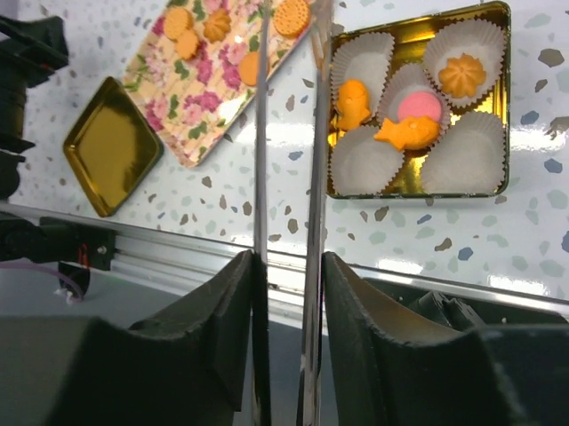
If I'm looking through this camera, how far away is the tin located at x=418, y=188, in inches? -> Roughly 14.5 inches from the viewpoint.
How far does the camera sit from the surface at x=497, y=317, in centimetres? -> The camera is 3.5 centimetres from the surface at x=497, y=317.
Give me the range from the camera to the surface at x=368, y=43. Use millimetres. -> Depth: 369 millimetres.
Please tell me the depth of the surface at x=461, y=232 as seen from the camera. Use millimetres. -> 360 millimetres from the camera.
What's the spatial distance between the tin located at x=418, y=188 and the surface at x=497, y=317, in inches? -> approx 13.9 inches
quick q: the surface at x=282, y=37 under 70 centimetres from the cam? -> yes
